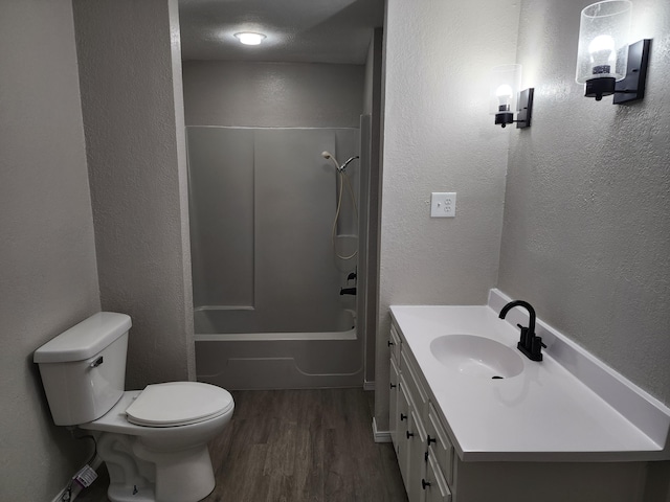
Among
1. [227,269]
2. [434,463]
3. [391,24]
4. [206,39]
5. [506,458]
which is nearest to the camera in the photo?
[506,458]

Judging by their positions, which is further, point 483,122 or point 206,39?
point 206,39

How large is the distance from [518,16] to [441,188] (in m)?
0.81

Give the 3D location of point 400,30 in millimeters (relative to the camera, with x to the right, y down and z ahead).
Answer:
(290, -975, 1958)

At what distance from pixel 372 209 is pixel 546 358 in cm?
137

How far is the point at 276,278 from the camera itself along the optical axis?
3.53 m

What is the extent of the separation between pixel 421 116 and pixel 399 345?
1037mm

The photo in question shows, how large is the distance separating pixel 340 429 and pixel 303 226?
159cm

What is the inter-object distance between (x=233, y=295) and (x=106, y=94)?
6.27 ft

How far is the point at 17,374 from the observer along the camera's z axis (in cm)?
160

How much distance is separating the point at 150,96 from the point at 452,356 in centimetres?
172

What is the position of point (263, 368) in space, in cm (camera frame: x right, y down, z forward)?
(-46, 76, 285)

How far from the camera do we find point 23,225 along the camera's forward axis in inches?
62.9

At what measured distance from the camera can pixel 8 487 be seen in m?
1.55

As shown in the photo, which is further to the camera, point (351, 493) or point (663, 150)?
point (351, 493)

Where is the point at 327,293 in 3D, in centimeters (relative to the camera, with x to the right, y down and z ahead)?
(-6, 34, 355)

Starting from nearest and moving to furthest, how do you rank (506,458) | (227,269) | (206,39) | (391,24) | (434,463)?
(506,458) → (434,463) → (391,24) → (206,39) → (227,269)

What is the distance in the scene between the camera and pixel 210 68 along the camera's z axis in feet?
11.0

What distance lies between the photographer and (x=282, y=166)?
11.2 feet

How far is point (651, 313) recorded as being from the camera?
1127mm

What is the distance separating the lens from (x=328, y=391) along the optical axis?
2861 millimetres

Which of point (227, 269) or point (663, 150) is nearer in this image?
point (663, 150)

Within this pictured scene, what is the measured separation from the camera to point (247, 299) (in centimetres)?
357
